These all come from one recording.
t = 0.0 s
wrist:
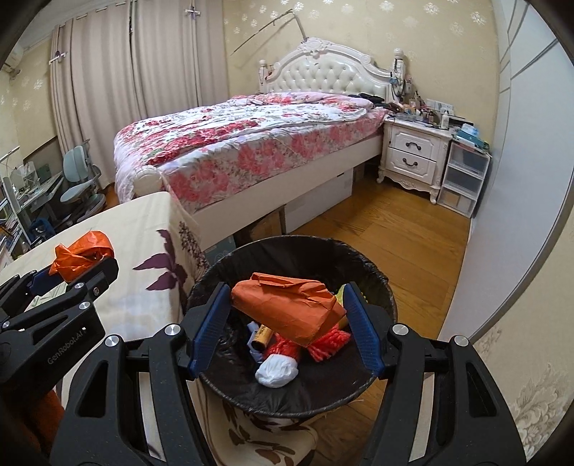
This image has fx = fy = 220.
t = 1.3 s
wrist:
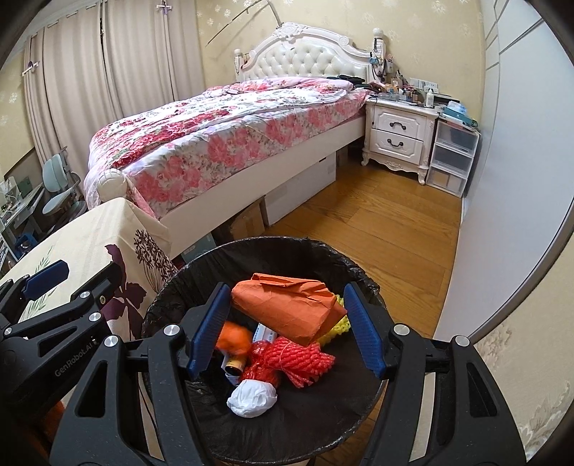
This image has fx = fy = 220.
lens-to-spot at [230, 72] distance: 242.6 centimeters
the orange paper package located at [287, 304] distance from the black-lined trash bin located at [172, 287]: 21.0 centimeters
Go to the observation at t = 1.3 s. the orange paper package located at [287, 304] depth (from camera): 10.2 centimeters
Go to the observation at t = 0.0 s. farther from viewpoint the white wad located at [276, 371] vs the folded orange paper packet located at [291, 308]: the white wad
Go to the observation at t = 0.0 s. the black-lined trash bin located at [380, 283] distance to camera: 27.7 centimeters
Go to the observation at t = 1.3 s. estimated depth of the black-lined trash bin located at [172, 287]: 24.9 centimeters
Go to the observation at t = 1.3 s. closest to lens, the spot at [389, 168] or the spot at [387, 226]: the spot at [387, 226]
